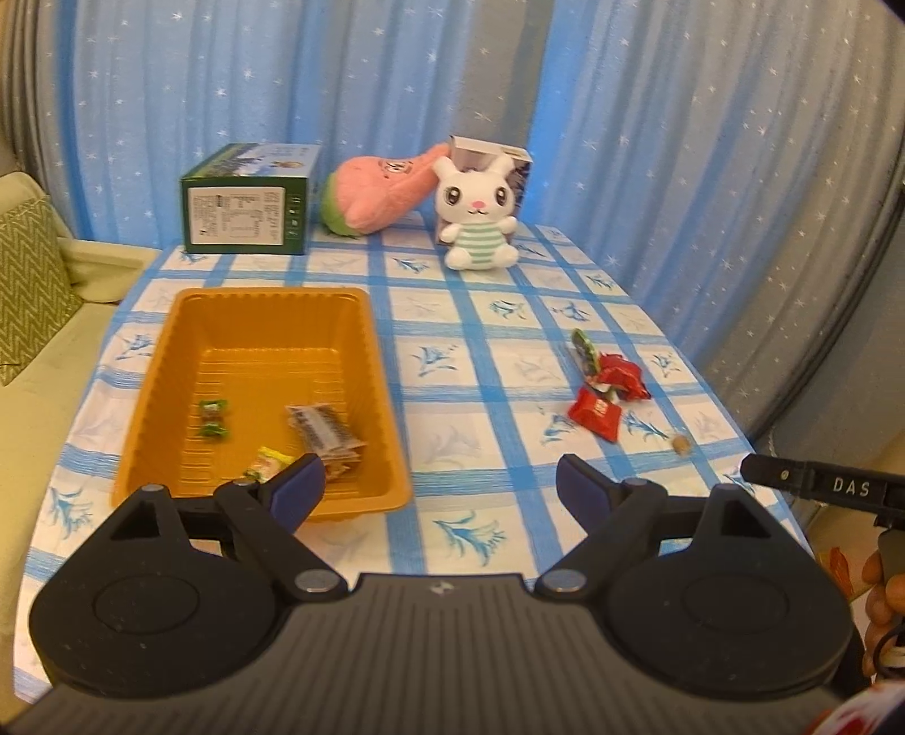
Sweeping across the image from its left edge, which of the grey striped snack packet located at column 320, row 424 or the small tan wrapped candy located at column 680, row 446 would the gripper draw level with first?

The grey striped snack packet

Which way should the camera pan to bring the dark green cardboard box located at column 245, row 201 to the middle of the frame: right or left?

Left

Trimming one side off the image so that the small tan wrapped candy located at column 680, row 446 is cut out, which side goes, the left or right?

Right

